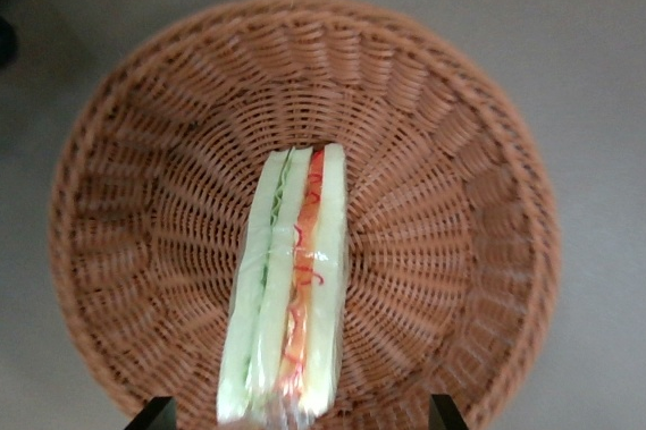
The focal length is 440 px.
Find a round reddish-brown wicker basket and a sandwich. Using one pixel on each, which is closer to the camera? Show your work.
Round reddish-brown wicker basket: pixel (452, 156), depth ≈ 27.2 cm
Sandwich: pixel (285, 302), depth ≈ 20.3 cm
Depths: 20.3 < 27.2
Closer to the camera: sandwich
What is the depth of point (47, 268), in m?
0.32
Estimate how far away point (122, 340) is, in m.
0.28
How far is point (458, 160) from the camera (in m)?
0.27
